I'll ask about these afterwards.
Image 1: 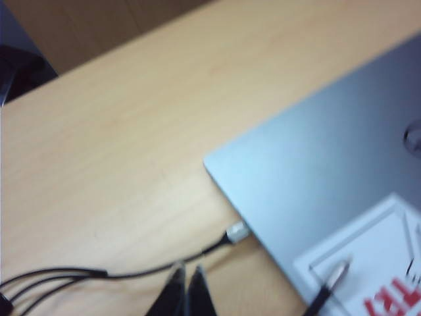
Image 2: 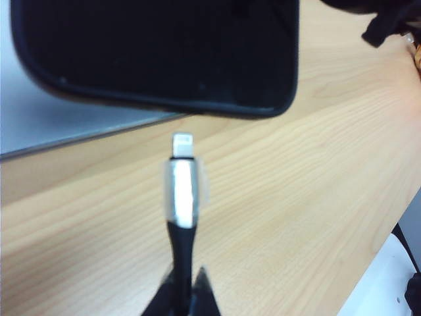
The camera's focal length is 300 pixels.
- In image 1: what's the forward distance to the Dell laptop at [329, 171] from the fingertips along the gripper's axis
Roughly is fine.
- Around 15 cm.
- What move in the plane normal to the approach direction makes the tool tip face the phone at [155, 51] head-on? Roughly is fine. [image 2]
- Left by 1 cm, up by 7 cm.
